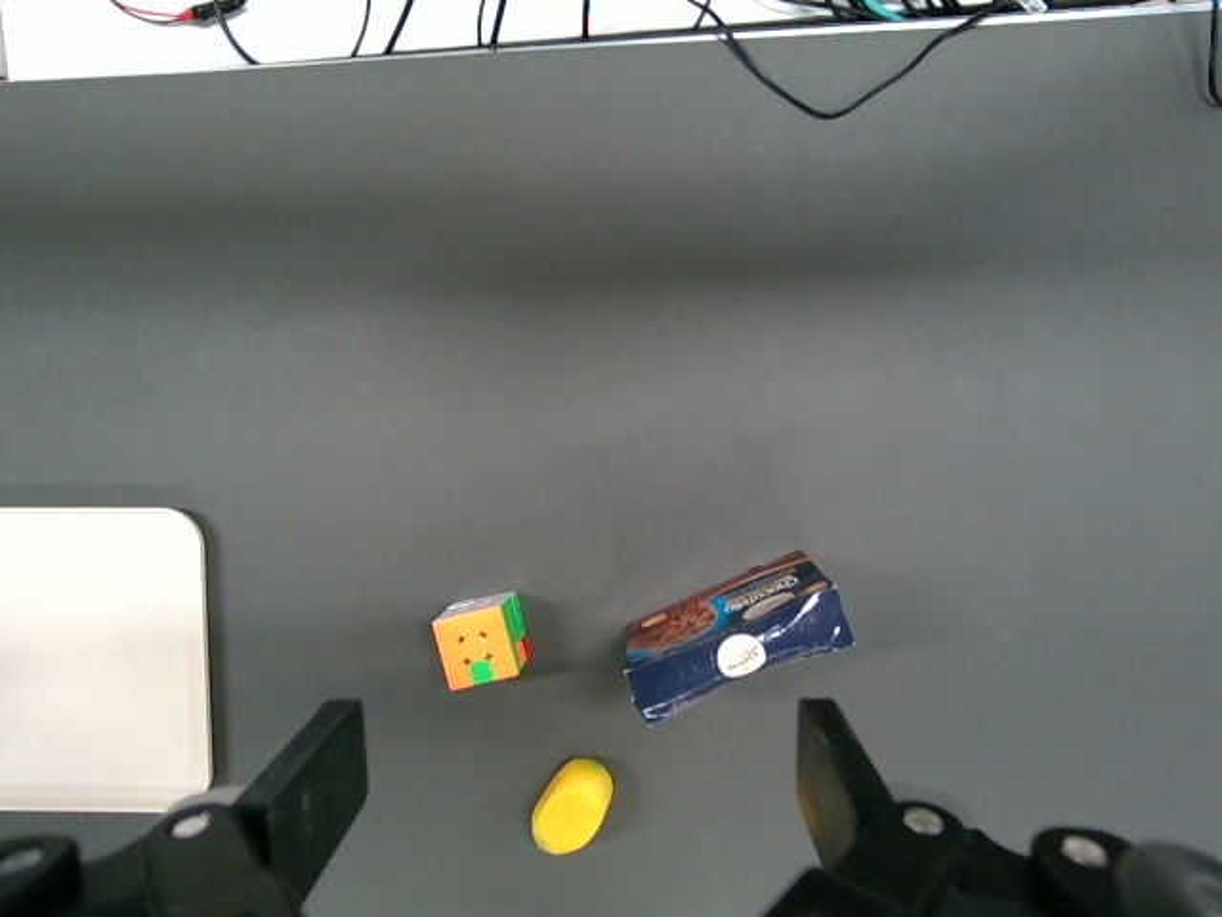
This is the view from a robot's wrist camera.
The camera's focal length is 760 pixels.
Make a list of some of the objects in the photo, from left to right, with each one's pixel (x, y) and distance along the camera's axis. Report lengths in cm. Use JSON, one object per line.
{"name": "colorful puzzle cube", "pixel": [480, 640], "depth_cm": 55.9}
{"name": "blue cookie box", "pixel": [802, 627], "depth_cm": 50.2}

